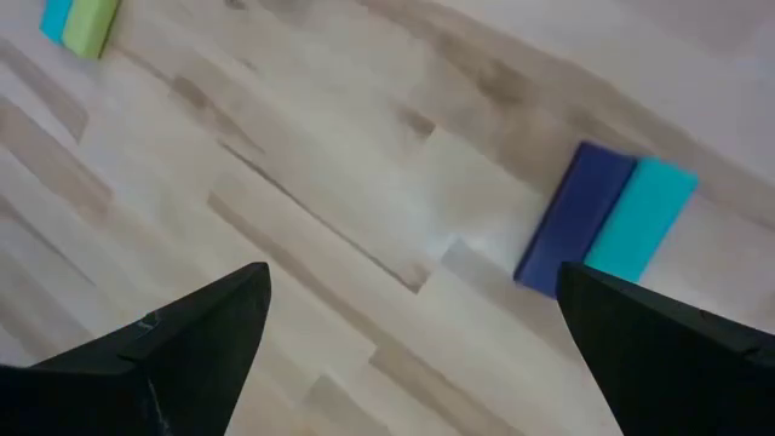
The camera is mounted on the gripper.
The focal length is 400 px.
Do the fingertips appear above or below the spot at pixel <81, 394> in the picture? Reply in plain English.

In the picture, the fingertips are above the spot at pixel <81, 394>.

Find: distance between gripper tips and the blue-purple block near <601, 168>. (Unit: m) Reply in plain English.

About 0.120 meters from the blue-purple block near <601, 168>.

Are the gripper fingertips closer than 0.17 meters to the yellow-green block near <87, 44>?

no

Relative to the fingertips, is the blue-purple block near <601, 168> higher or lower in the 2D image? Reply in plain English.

In the 2D image, the blue-purple block near <601, 168> appears higher than the fingertips.

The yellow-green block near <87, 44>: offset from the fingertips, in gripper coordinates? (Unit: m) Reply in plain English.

Shift 0.223 meters to the left, 0.073 meters up and 0.206 meters forward.

